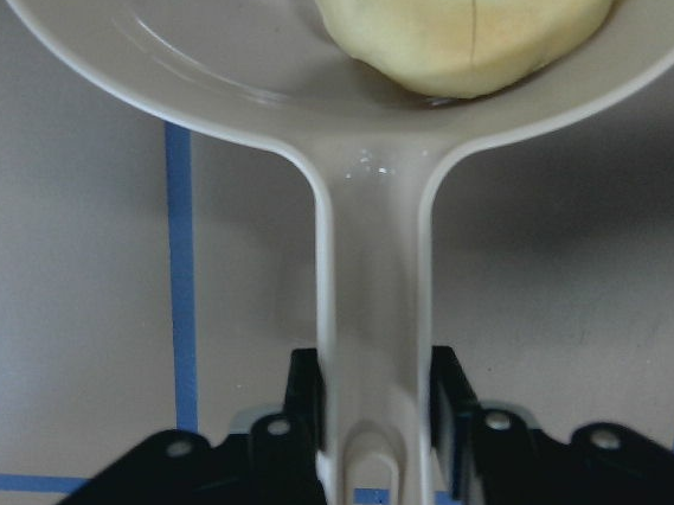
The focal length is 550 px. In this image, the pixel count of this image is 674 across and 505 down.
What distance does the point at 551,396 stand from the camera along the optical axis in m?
0.256

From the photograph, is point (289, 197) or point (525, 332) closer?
point (289, 197)

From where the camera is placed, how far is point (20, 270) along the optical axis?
0.231 metres

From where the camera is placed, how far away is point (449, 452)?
0.125 m

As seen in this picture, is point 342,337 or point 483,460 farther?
point 342,337

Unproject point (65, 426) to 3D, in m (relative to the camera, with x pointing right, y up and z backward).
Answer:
(-0.125, -0.080, -0.256)

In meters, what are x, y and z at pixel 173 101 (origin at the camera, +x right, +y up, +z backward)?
(-0.045, 0.042, -0.152)

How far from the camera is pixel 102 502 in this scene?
0.088 meters

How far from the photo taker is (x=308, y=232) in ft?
0.748

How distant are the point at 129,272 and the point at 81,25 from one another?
0.106 m

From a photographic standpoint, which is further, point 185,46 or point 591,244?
point 591,244

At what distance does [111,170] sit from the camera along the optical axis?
0.218m

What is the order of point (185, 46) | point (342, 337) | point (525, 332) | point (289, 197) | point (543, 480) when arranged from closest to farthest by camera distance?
point (543, 480)
point (342, 337)
point (185, 46)
point (289, 197)
point (525, 332)

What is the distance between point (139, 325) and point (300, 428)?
0.153 metres

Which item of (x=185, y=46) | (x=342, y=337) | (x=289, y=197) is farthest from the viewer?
(x=289, y=197)

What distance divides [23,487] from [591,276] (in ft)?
0.921

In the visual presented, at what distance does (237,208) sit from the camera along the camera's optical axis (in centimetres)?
22.4

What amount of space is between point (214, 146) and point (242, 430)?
132mm

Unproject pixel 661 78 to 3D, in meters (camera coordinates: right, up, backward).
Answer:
(0.124, 0.067, -0.211)

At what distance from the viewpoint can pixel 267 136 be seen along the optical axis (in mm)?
148

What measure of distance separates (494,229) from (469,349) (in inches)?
2.19

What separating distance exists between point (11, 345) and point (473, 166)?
0.212 meters

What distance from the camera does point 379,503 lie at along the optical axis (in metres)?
0.253
